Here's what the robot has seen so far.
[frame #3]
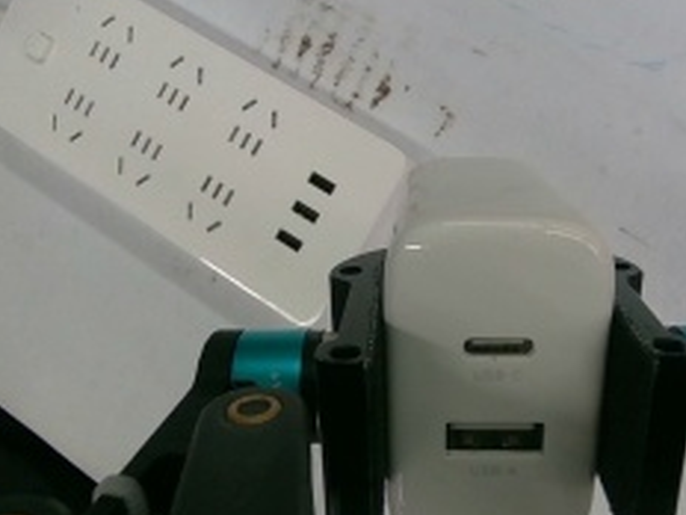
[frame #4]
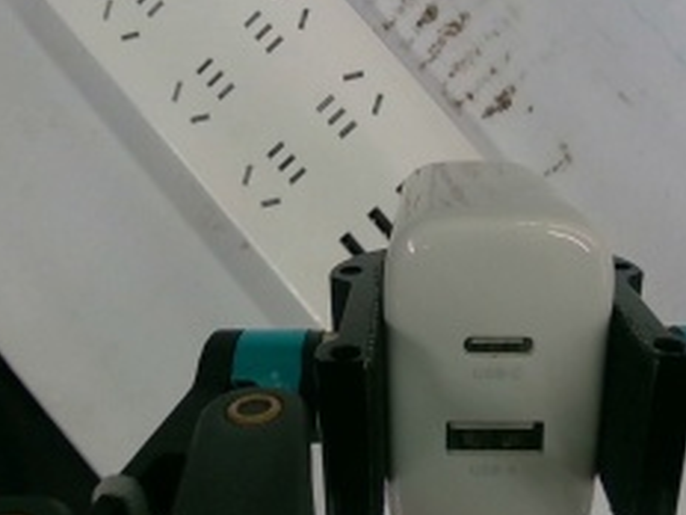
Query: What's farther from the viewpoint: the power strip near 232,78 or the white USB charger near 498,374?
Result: power strip
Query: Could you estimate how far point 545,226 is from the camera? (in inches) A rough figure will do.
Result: 3
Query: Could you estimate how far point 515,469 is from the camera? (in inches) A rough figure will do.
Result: 4
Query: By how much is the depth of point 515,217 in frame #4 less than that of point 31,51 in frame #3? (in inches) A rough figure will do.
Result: 9
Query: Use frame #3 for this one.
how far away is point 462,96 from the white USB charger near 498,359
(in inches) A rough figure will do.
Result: 9
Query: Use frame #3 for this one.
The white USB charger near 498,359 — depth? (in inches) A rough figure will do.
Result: 3
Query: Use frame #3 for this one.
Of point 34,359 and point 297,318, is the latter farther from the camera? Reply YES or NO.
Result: NO
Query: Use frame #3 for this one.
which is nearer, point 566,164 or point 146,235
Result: point 566,164
